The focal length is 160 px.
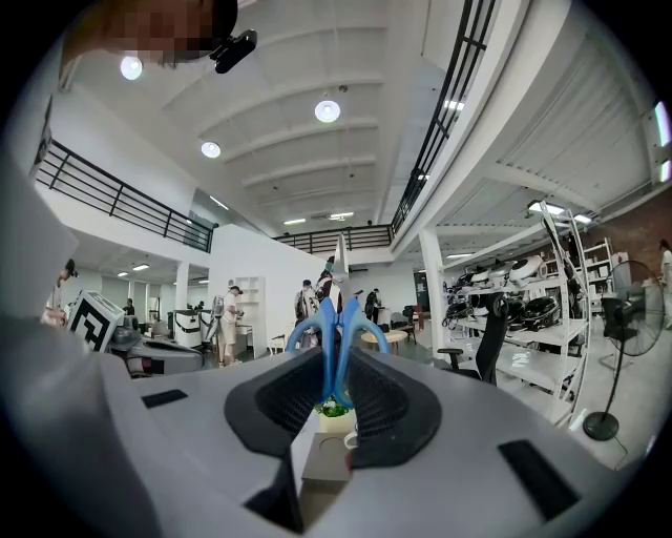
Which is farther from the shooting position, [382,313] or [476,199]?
[382,313]

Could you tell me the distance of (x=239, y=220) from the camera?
7.02 m

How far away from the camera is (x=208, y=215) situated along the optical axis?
20.258 ft

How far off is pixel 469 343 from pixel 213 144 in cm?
691.2

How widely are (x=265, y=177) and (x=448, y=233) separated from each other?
6608 mm

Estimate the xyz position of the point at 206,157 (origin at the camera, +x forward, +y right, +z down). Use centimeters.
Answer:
(383.2, -447.0, -392.1)

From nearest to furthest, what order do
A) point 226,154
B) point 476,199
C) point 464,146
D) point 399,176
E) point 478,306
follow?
point 464,146 → point 478,306 → point 476,199 → point 226,154 → point 399,176

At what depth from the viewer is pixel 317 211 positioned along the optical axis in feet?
26.53

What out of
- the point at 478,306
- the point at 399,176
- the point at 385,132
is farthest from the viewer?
the point at 399,176

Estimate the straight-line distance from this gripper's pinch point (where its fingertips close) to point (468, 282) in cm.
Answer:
244.4

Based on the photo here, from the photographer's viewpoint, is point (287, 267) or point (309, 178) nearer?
point (287, 267)

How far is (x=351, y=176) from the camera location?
5.91m

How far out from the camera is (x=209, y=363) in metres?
2.54

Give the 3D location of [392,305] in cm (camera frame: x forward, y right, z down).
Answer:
(561.3, 202.5, 123.8)

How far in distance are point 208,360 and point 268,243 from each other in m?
3.17

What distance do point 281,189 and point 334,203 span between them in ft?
8.48

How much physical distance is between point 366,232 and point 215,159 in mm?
6214

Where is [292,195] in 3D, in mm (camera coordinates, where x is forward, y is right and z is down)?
(6871, -2069, -3516)

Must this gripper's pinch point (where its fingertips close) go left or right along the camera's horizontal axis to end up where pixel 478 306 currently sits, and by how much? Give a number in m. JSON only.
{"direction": "right", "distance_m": 1.912}

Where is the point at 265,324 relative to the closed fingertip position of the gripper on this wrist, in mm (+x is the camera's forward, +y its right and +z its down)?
(3532, -1763, 1245)

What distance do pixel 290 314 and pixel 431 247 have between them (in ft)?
10.85

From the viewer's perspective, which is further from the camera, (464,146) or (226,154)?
(226,154)

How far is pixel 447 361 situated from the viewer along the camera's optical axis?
2.21m

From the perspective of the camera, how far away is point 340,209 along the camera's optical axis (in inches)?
317.35

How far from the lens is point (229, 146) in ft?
13.01

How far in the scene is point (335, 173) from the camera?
19.055ft

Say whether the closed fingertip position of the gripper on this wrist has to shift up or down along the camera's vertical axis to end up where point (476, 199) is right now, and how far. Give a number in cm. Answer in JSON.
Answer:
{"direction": "up", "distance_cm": 129.7}
